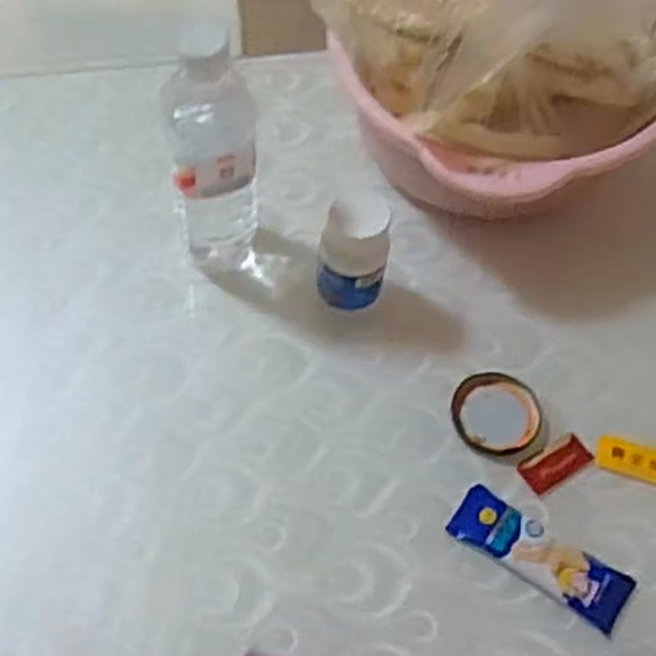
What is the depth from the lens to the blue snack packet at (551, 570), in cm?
58.0
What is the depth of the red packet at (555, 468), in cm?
62.0
